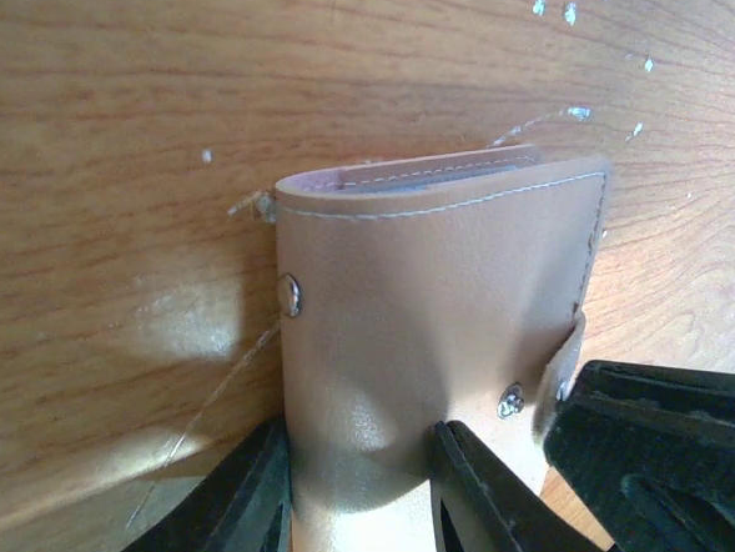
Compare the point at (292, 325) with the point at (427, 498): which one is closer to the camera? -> point at (292, 325)
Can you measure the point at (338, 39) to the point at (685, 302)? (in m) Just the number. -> 0.229
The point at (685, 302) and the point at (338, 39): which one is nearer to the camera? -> point at (338, 39)
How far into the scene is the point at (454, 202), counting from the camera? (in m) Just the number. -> 0.074
